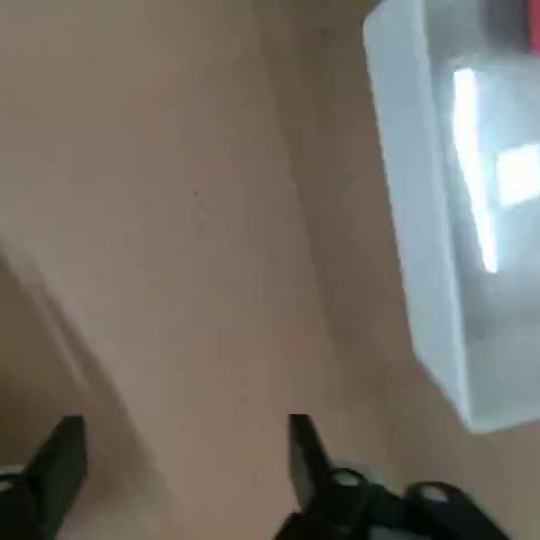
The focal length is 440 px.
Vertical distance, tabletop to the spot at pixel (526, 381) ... 7.2 centimetres
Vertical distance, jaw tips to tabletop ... 23.1 centimetres
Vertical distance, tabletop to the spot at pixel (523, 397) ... 8.8 centimetres
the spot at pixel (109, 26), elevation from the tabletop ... 0.0 centimetres
